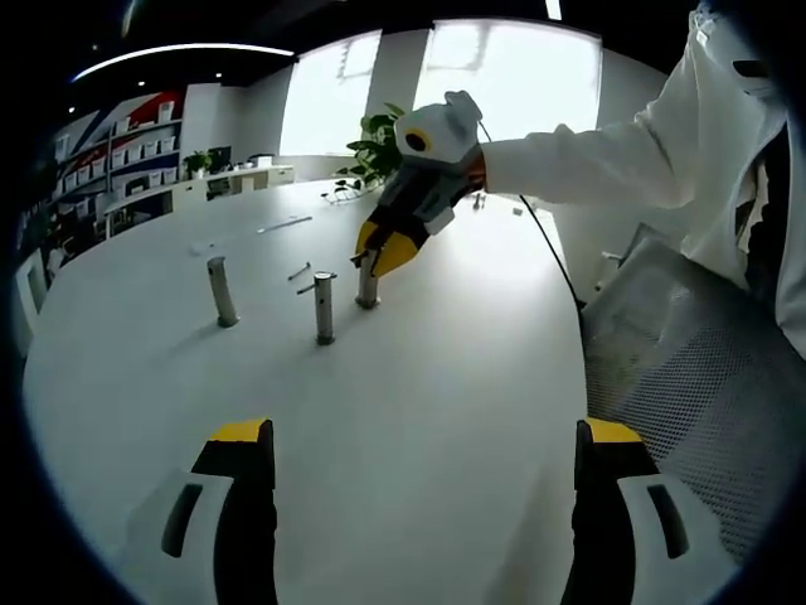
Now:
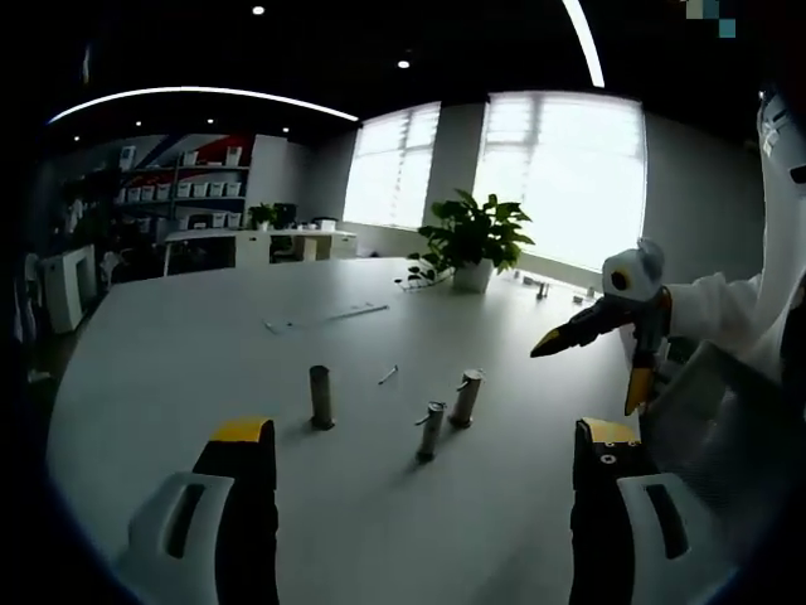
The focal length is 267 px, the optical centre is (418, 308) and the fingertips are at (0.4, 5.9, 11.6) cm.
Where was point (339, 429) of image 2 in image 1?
[242, 323]
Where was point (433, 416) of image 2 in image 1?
[319, 284]
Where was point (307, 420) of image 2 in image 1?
[214, 322]
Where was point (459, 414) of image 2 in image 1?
[364, 295]
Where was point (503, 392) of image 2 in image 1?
[416, 278]
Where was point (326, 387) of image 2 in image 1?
[223, 277]
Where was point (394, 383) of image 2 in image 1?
[304, 278]
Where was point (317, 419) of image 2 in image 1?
[223, 318]
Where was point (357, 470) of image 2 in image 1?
[255, 358]
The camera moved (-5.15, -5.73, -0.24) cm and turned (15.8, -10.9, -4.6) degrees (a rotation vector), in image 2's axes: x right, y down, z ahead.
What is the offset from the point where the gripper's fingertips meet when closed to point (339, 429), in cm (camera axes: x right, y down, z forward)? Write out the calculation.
In image 1: (242, 323)
Lens distortion: too large to triangulate
Estimated depth ≈ 24.3 cm
Right of the camera ≈ -8.1 cm
Down from the camera ≈ 12.3 cm
Offset = (right, down, depth) − fingertips = (-8.1, 12.3, 24.3) − (0.4, 5.9, 11.6) = (-8.5, 6.4, 12.7) cm
Between the fingers? no
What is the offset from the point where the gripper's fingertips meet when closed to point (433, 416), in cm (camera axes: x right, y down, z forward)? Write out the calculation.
In image 1: (319, 284)
Lens distortion: too large to triangulate
Estimated depth ≈ 20.5 cm
Right of the camera ≈ 1.2 cm
Down from the camera ≈ 8.8 cm
Offset = (right, down, depth) − fingertips = (1.2, 8.8, 20.5) − (0.4, 5.9, 11.6) = (0.8, 2.9, 8.9) cm
Between the fingers? no
